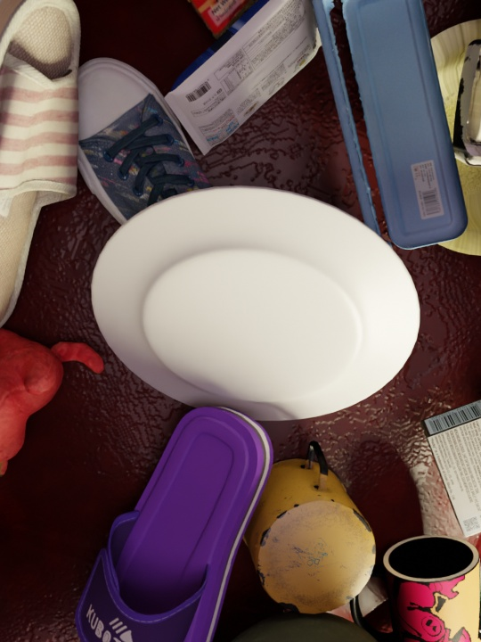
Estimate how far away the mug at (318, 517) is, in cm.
67.4
